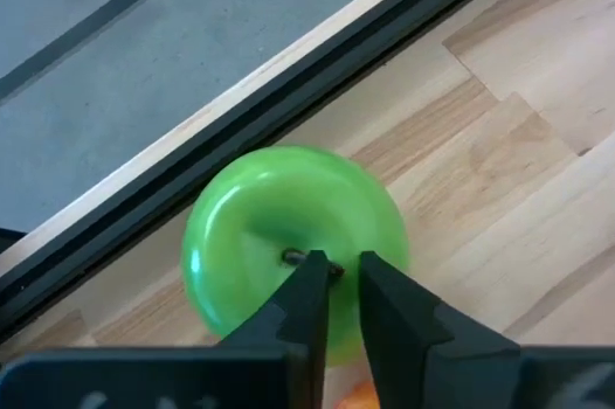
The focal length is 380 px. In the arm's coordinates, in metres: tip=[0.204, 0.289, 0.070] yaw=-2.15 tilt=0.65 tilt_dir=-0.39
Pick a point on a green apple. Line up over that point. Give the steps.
Green apple: pixel (283, 216)
Spot straight below the gripper: (352, 284)
Offset right in the picture: about -0.017 m
Offset up in the picture: about 0.015 m
Picture right, in the arm's axes = (cos(yaw), sin(yaw)) = (cos(-2.15), sin(-2.15)) = (-0.547, -0.837)
Picture up, in the arm's axes = (-sin(yaw), cos(yaw)) = (0.837, -0.547)
Move = offset right * picture right + offset up * picture up = -0.017 * (-0.547, -0.837) + 0.015 * (0.837, -0.547) = (0.022, 0.006) m
Goal = tip + move = (0.204, 0.289) + (0.022, 0.006) = (0.226, 0.295) m
Length of the move = sqrt(0.022^2 + 0.006^2) = 0.023 m
Lined up already (within 0.02 m)? 0.023 >= 0.02, so no
